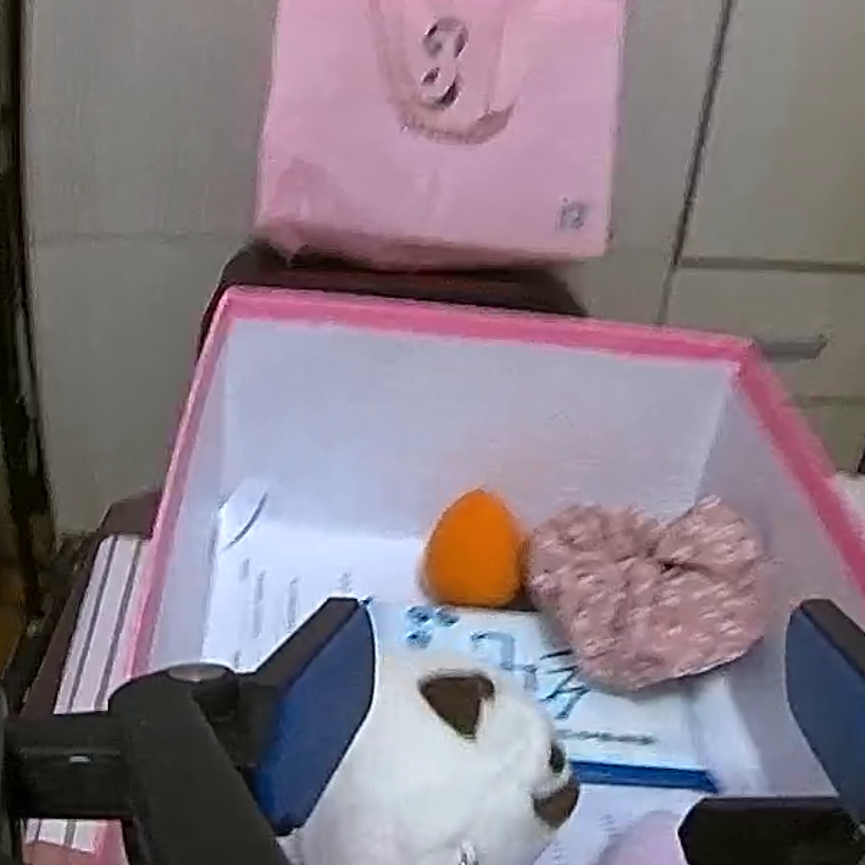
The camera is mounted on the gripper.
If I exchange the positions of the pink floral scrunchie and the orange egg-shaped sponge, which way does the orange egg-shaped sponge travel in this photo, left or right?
right
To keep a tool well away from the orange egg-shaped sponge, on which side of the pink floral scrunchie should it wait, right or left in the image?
right
